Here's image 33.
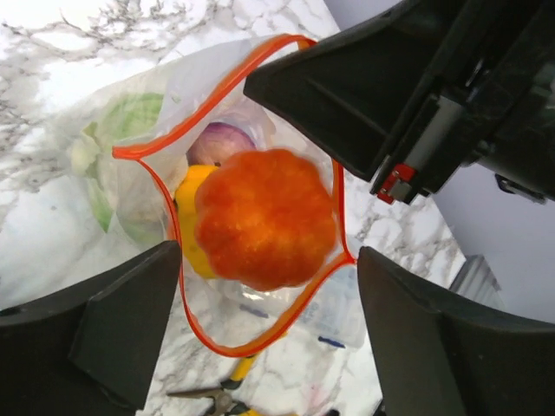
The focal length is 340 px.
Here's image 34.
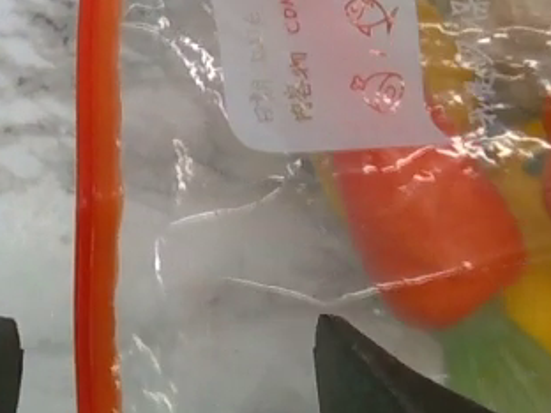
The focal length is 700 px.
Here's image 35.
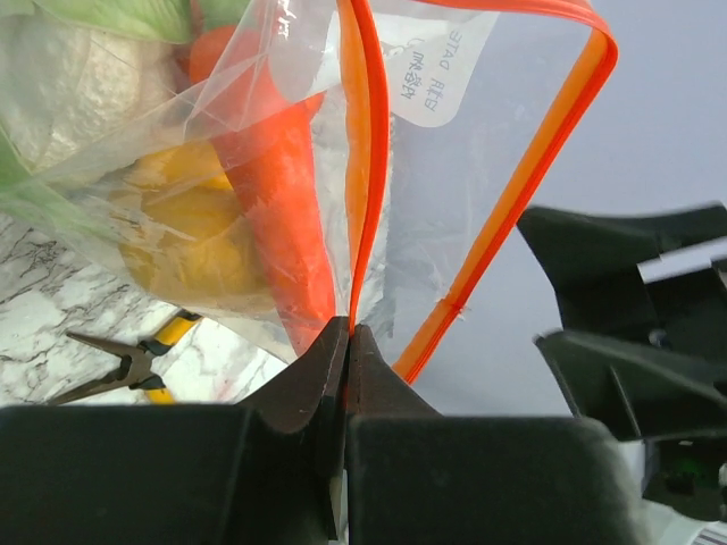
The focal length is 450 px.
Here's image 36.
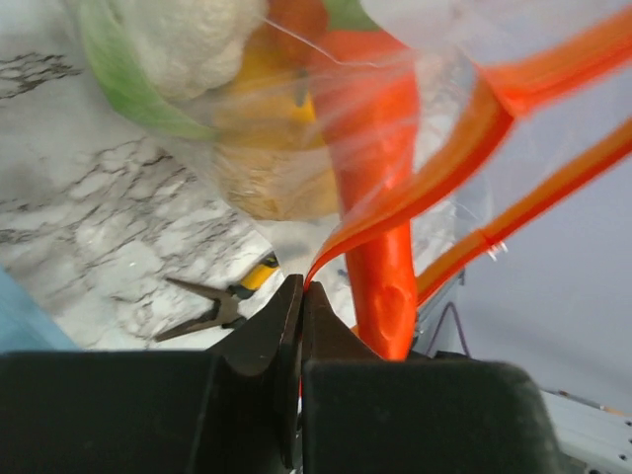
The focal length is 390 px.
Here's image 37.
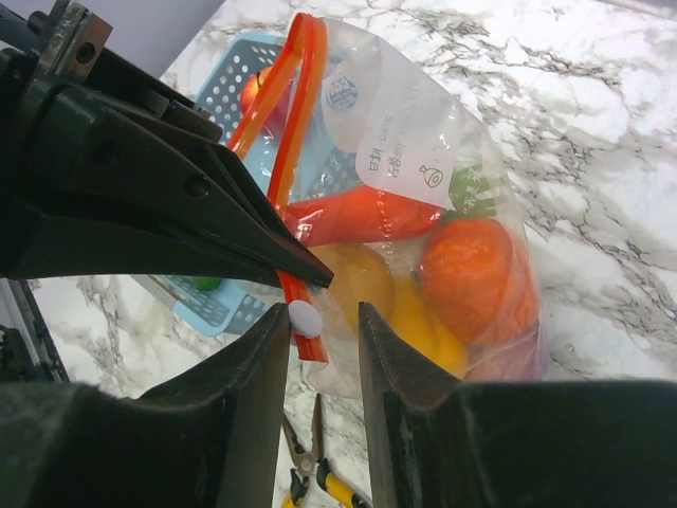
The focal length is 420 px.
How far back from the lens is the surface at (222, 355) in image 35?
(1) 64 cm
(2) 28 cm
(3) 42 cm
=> 3
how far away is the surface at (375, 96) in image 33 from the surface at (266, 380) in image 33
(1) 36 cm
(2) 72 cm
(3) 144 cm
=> 1
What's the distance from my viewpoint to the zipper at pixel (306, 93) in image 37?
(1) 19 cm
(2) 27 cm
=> 1
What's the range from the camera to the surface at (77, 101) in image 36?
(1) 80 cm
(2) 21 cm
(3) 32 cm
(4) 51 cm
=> 2
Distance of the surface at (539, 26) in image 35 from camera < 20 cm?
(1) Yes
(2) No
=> 2
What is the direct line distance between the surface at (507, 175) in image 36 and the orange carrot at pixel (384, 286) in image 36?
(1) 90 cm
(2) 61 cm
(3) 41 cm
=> 2
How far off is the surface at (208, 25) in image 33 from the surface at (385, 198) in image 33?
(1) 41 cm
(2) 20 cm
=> 1
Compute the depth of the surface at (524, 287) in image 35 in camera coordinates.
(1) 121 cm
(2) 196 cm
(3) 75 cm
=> 3
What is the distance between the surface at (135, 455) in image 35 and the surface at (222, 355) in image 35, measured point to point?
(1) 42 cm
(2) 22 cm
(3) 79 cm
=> 1
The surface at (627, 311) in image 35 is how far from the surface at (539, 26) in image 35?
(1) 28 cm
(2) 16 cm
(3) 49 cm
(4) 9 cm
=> 3
